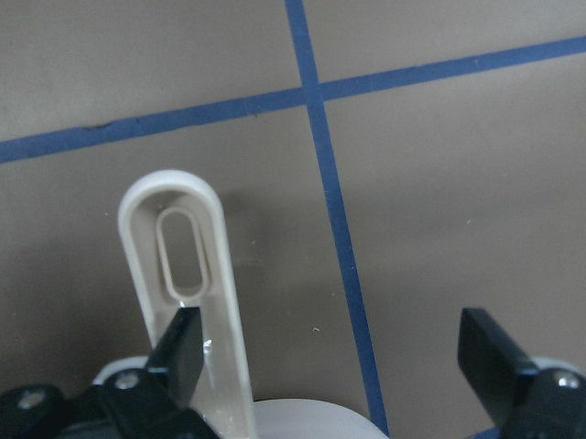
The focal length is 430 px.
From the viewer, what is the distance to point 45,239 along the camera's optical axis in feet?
0.697

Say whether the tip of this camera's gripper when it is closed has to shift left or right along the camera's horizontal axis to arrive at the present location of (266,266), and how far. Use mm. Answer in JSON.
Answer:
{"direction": "left", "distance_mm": 30}

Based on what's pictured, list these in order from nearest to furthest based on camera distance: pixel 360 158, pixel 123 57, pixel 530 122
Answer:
pixel 123 57
pixel 360 158
pixel 530 122

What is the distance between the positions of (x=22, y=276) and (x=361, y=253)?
0.178 meters

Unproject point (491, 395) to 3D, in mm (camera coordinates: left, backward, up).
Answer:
(-54, -121, -50)

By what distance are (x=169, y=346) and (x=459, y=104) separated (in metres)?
0.215

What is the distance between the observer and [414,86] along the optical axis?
0.806ft

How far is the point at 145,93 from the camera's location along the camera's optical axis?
21.5 centimetres

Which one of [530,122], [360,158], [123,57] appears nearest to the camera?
[123,57]

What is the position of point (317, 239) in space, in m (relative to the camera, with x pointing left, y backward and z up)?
(-0.010, -0.243, -0.012)

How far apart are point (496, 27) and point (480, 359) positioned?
0.209 meters

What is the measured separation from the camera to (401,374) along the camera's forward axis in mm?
265

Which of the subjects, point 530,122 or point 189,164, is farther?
point 530,122

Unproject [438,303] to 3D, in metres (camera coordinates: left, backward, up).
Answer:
(-0.085, -0.265, -0.053)

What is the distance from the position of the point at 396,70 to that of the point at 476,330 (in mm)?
163

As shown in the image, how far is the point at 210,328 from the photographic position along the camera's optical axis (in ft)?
0.736

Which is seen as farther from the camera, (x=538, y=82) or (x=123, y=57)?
(x=538, y=82)

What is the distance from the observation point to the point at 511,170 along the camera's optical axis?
0.266 metres

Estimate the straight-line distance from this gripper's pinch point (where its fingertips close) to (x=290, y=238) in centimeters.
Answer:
8.7

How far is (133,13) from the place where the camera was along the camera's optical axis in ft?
0.687

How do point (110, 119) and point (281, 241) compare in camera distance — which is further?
point (281, 241)

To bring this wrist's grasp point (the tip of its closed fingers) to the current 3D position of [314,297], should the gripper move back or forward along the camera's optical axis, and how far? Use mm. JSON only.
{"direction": "forward", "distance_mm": 88}

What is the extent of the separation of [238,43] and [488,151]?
16.0 cm

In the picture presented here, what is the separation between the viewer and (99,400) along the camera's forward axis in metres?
0.094

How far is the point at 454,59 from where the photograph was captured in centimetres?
24.9

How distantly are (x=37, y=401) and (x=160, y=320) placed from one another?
0.137 meters

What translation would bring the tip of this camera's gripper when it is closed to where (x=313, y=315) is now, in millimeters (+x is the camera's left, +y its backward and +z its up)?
(4, -89, -18)
